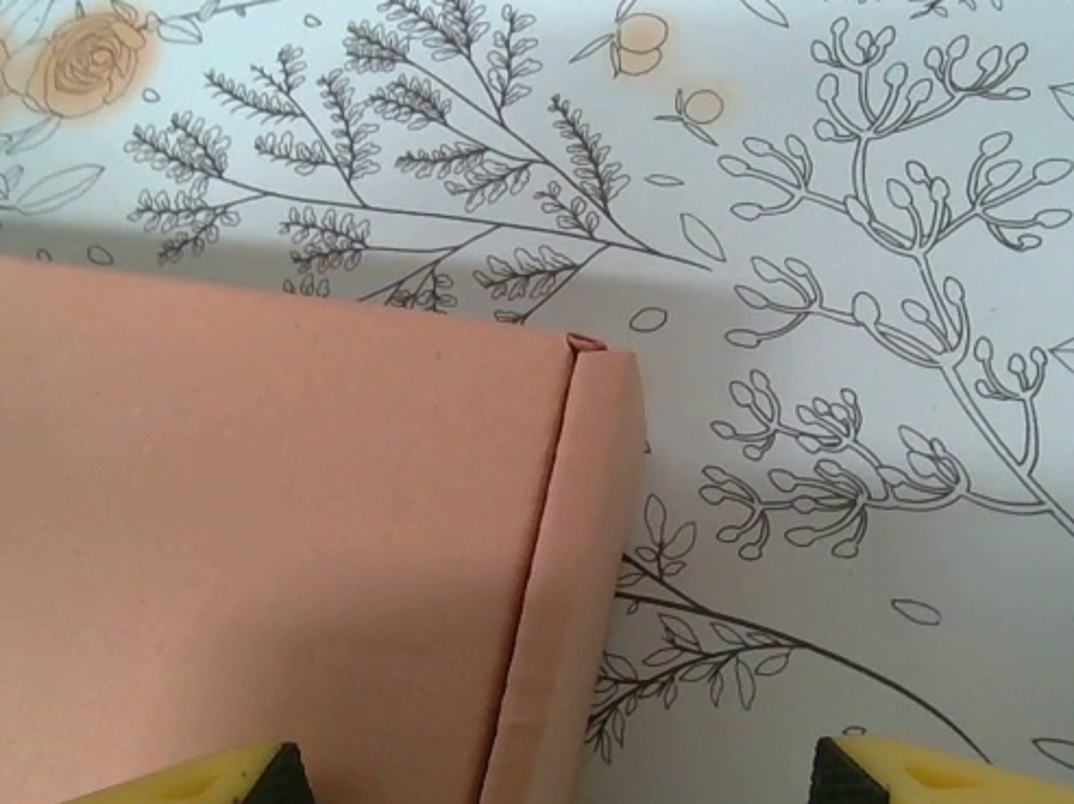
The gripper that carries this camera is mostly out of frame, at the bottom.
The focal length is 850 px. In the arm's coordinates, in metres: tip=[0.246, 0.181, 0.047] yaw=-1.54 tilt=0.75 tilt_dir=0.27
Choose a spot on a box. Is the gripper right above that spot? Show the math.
Box: at (168, 521)
Spot straight below the gripper: (584, 771)
Gap right in the image ≈ -0.050 m
Gap up in the image ≈ 0.032 m
Image right, in the arm's axes = (cos(yaw), sin(yaw)) = (cos(-1.54), sin(-1.54)) = (0.031, -1.000)
Image up, in the arm's axes = (-sin(yaw), cos(yaw)) = (1.000, 0.031)
Move = gap right × image right + gap up × image up = -0.050 × (0.031, -1.000) + 0.032 × (1.000, 0.031) = (0.030, 0.051) m
Goal = tip + move = (0.246, 0.181) + (0.030, 0.051) = (0.276, 0.232) m
Distance to move = √(0.030² + 0.051²) = 0.059 m
Lined up (within 0.02 m)? 0.059 ≥ 0.02, so no
